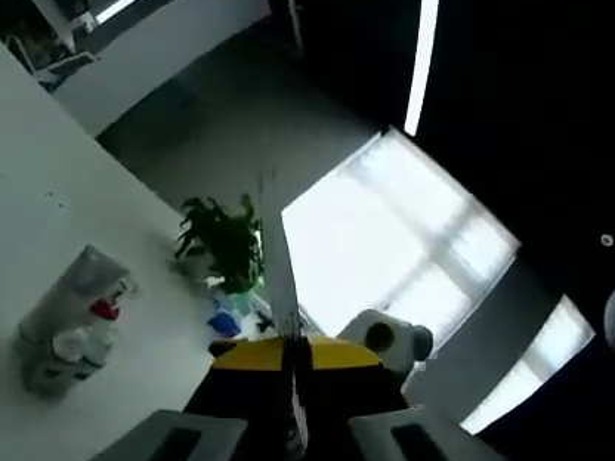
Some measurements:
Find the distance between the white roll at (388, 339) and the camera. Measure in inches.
10.6 inches
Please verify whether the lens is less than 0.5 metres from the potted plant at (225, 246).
no
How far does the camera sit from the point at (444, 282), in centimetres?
244.1 centimetres
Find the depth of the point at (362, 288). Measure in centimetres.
252.2 centimetres
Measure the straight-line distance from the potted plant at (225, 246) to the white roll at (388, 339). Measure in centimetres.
87.3 centimetres
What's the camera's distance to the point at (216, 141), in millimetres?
3067 millimetres
